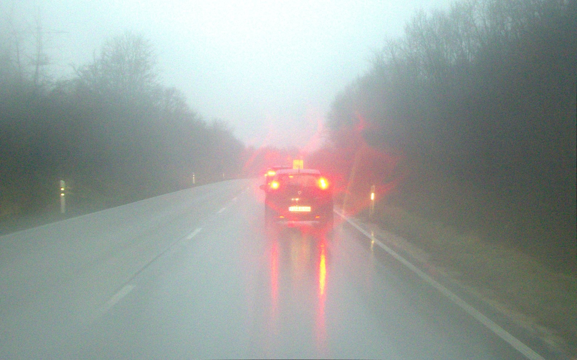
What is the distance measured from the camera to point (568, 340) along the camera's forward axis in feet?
30.7

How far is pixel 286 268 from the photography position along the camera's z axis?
23733 mm

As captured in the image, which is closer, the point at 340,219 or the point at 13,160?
the point at 340,219

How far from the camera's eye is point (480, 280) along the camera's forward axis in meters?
13.9

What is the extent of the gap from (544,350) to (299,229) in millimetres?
14753

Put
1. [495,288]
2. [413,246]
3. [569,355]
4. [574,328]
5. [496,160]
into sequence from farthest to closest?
1. [496,160]
2. [413,246]
3. [495,288]
4. [574,328]
5. [569,355]

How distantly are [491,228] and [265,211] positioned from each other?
11948 mm

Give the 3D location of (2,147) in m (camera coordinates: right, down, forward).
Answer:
(-10.61, -1.08, 38.49)

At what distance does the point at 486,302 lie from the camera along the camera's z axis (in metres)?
12.0

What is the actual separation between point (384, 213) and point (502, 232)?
4921mm

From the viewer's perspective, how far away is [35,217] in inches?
1116

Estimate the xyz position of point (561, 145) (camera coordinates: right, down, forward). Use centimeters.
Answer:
(670, -76, 2511)

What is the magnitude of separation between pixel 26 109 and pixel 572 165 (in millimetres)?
23973

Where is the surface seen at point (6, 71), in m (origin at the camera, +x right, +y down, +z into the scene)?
(-11.13, -4.15, 40.89)

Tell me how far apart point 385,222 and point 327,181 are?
721 centimetres

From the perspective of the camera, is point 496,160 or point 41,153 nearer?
point 496,160

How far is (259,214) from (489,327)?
45.6 ft

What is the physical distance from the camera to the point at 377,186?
3099 centimetres

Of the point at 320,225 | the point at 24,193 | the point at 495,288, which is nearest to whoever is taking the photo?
the point at 495,288

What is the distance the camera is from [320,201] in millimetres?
23802

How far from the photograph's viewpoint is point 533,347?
28.6 ft

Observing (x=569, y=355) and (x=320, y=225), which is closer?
(x=569, y=355)

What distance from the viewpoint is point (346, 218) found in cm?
2376
